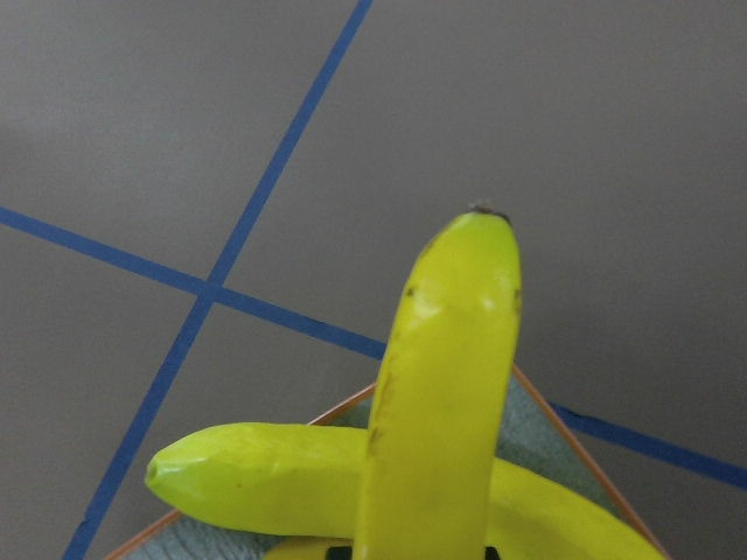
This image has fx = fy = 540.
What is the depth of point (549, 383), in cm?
29.3
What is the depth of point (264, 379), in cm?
29.8
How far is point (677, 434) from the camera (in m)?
0.28
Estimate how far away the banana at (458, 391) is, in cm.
12.9
